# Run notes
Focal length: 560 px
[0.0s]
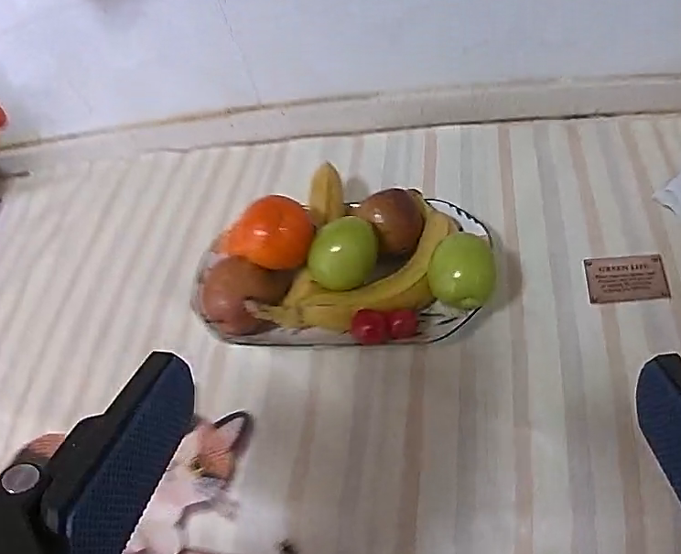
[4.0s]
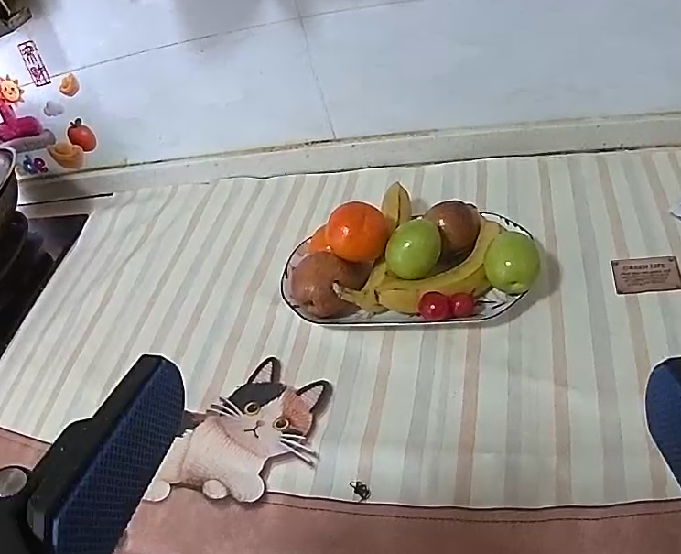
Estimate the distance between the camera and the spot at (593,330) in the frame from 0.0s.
roughly 0.437 meters
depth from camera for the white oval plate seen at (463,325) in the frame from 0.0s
roughly 0.472 meters
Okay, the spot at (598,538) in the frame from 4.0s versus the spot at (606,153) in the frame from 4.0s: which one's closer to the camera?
the spot at (598,538) in the frame from 4.0s
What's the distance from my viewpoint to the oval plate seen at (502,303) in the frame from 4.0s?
roughly 0.547 meters
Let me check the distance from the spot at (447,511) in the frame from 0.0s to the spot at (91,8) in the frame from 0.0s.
roughly 0.635 meters
